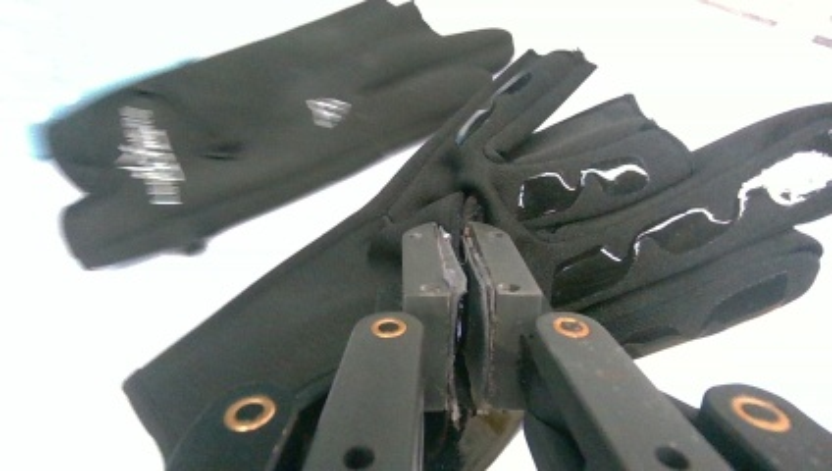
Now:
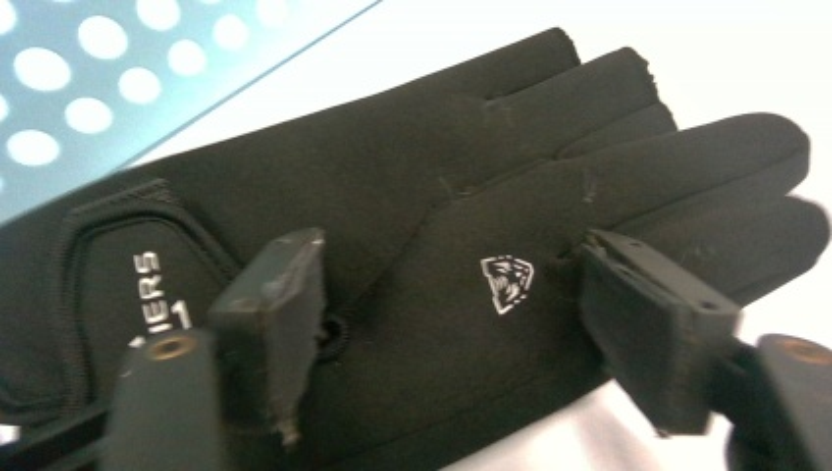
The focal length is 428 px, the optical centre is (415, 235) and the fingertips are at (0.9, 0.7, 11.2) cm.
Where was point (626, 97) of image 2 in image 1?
[405, 19]
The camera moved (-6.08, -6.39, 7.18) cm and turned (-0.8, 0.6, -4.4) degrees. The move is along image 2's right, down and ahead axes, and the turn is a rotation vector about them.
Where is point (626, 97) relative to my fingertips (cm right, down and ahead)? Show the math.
Same point in image 1: (405, 19)
Lens distortion: small
With the camera's turn undone = (405, 19) rotated by (0.8, -0.6, 4.4) degrees = (417, 11)
Shift in x = 417 − 626 = -209 px
Pixels from centre = 417 − 415 = 2 px
Depth = (focal length × move right − pixels from centre × move ahead) / shift = (428 × (-6.08) − 2 × 7.18) / (-209) = (-2602.24 − 14.36) / (-209) = -2616.6 / (-209) = 12.5 cm
Right of the camera = (x − centre x) × depth / focal length = (626 − 415) × 12.5 / 428 = 6.2 cm
Down from the camera = (y − centre y) × depth / focal length = (97 − 235) × 12.5 / 428 = -4.0 cm
Offset = (right, down, depth) − fingertips = (6.2, -4.0, 12.5) − (0.9, 0.7, 11.2) = (5.3, -4.7, 1.3) cm
Between the fingers? no
